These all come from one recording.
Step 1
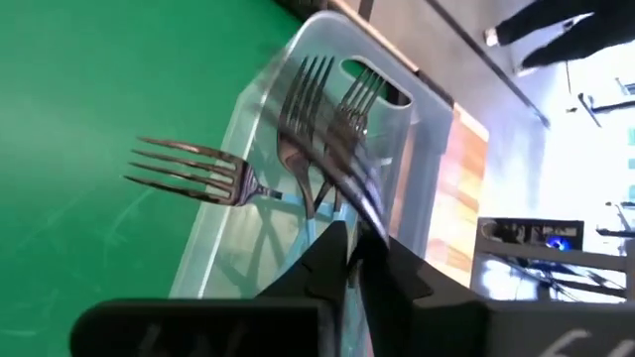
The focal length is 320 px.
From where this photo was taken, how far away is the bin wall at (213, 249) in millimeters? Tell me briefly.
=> 185 mm.
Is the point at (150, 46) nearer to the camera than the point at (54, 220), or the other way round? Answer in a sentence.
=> The point at (54, 220) is in front.
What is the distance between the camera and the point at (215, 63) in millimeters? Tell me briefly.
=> Roughly 202 mm.
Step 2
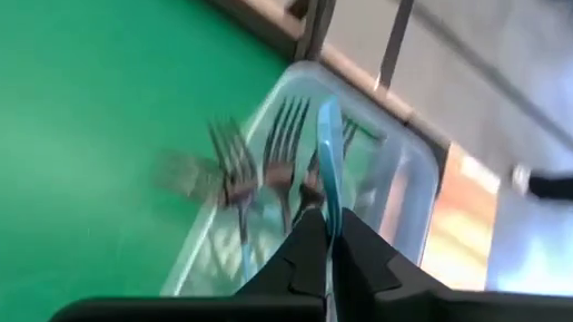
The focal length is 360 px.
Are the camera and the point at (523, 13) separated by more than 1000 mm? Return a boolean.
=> true
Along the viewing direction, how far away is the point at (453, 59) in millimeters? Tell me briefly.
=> Close to 1772 mm.
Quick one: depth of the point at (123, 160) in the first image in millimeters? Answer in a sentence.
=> It's about 169 mm away.
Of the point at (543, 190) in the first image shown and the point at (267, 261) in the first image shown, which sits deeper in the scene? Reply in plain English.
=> The point at (543, 190) in the first image shown, I'd say.
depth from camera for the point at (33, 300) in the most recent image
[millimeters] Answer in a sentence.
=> I'd say 205 mm.
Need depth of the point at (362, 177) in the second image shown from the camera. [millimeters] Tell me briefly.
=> Estimated at 296 mm.
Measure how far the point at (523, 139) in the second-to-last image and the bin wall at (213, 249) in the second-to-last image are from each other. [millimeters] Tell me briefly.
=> Just about 2666 mm.
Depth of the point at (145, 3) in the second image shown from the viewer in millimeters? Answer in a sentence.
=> The camera is 279 mm from the point at (145, 3) in the second image shown.
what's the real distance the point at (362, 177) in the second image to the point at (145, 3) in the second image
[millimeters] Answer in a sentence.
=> It's about 218 mm.
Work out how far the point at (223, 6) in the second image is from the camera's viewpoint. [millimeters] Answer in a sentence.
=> The point at (223, 6) in the second image sits about 301 mm away.
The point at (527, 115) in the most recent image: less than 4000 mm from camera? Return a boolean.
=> true
